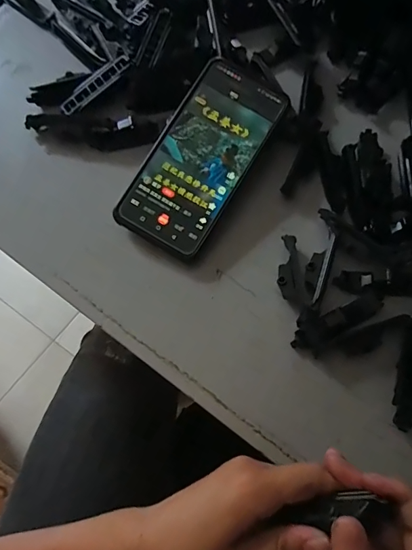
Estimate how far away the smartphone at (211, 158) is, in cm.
34.4
